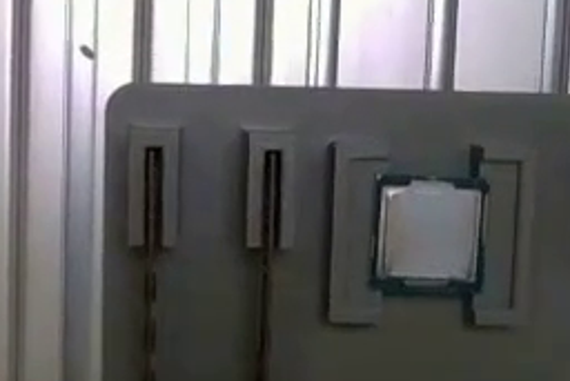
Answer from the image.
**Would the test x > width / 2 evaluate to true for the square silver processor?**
Yes

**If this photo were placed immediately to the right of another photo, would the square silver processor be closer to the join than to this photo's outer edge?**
No

